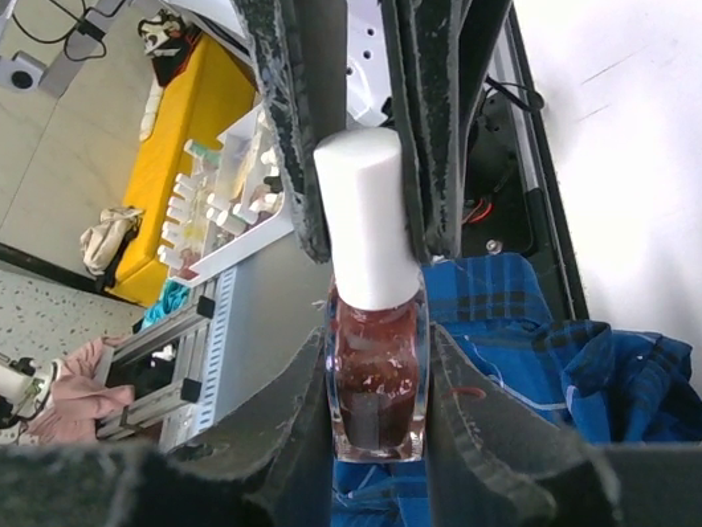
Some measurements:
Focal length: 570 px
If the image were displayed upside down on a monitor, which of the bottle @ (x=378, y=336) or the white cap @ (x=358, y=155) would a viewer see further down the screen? The white cap
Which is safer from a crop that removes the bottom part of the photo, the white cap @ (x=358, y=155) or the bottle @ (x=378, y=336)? The white cap
